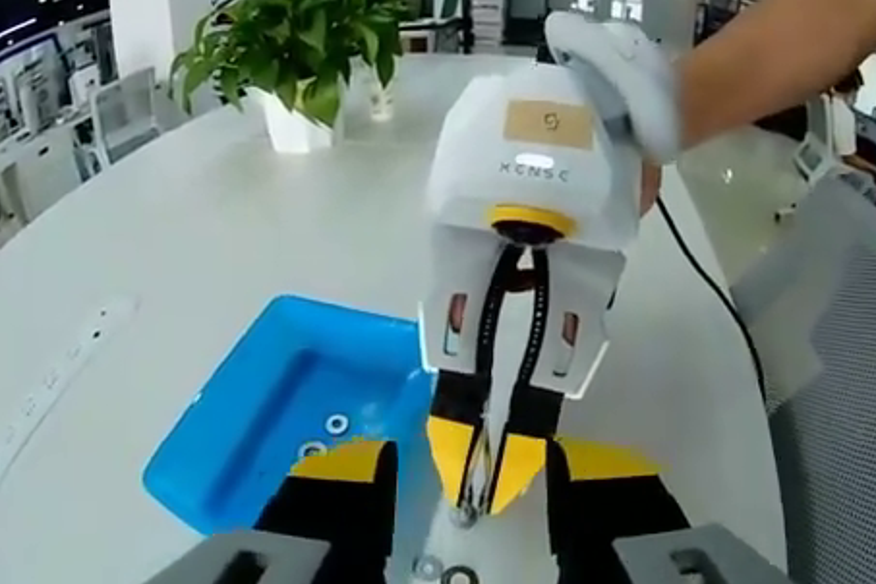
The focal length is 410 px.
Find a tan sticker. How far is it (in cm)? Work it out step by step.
Location: (534, 120)
Edges: (507, 118), (592, 128)
Size in the image = √((592 − 507)² + (128 − 118)²) = 86 px
Physical size ≈ 2.4 cm
Distance from the camera = focal length × physical size / size in the image = 410 × 2.4 / 86 = 11.4 cm
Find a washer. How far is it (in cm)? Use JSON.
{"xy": [457, 583], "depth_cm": 16.0}
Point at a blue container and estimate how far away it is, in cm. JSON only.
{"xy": [312, 360], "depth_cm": 28.0}
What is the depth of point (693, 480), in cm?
20.0
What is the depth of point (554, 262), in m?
0.168
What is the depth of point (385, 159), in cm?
60.0
